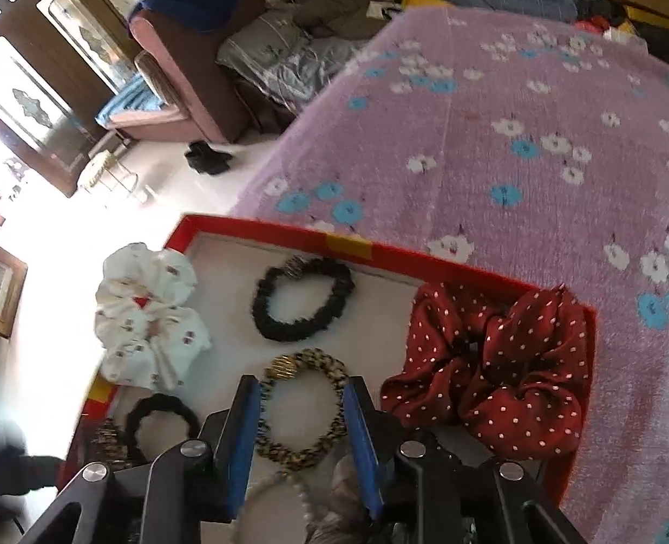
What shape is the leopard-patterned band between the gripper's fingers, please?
The leopard-patterned band is shaped like a round ring.
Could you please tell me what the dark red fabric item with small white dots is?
It is a hair scrunchie.
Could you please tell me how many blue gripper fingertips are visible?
There are two blue gripper fingertips visible.
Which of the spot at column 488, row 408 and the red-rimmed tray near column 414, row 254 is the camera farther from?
the red-rimmed tray near column 414, row 254
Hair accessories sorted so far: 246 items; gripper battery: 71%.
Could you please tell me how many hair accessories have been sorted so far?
So far, 246 items have been sorted.
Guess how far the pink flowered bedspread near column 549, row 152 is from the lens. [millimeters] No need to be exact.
206mm
